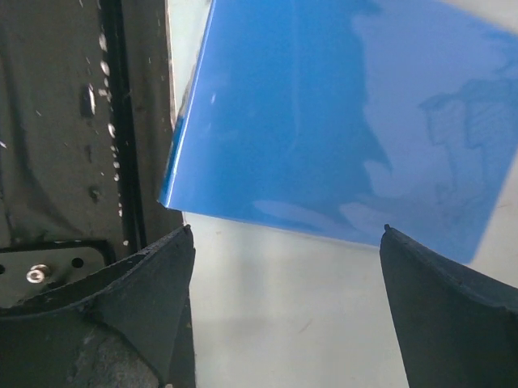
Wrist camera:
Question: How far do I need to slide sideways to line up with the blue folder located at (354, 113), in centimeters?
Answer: 4.1 cm to the right

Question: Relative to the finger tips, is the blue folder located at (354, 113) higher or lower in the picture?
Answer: higher

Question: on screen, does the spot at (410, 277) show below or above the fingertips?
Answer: below

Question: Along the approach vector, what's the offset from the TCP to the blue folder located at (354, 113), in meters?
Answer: 0.091 m

